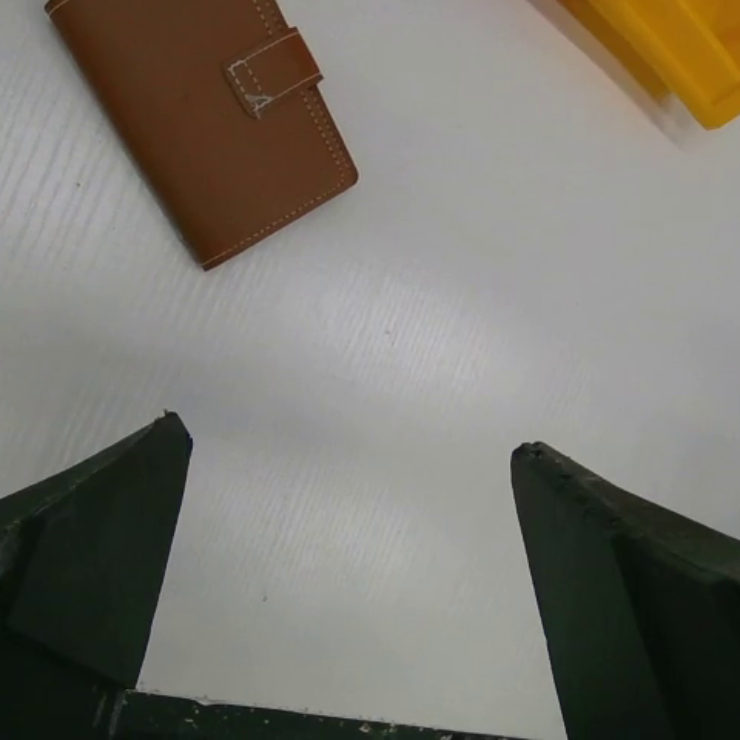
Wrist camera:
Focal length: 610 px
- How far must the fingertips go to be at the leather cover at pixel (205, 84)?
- 15.7 cm
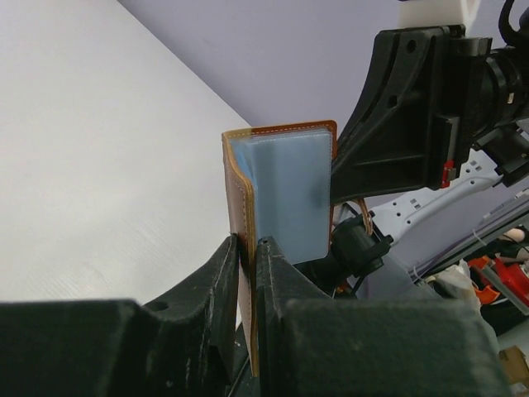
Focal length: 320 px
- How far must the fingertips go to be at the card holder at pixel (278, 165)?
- 6.6 cm
